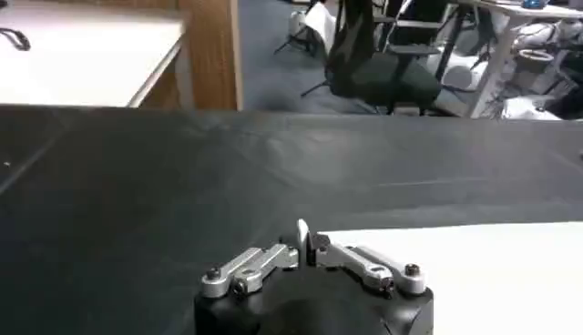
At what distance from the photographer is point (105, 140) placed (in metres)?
0.32

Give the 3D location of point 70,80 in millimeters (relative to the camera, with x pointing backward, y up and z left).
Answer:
(-454, 133, 333)

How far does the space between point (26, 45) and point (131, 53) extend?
0.576 ft

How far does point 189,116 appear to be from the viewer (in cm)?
37.2

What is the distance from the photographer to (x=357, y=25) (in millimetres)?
1377

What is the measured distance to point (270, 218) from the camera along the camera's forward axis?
248 millimetres

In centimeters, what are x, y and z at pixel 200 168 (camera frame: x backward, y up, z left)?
(-29.2, -0.1, 8.6)

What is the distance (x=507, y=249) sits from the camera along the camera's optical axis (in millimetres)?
233

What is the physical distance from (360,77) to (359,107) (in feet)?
2.92

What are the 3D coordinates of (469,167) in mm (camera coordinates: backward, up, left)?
(-314, 0, -190)

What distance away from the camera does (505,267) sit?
0.22 m

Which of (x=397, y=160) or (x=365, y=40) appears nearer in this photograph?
(x=397, y=160)

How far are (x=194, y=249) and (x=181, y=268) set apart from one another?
0.63 inches

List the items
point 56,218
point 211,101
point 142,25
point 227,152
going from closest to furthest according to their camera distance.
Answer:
1. point 56,218
2. point 227,152
3. point 142,25
4. point 211,101

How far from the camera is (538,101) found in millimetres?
1803

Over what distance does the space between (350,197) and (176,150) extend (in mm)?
184

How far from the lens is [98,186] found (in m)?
0.27

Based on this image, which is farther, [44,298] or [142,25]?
[142,25]

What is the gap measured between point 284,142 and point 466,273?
8.21 inches

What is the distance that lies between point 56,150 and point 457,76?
279.6 cm

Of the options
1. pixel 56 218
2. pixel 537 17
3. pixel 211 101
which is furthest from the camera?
pixel 537 17

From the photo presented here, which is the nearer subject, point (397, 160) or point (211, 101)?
point (397, 160)

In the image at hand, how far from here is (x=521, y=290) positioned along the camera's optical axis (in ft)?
0.67
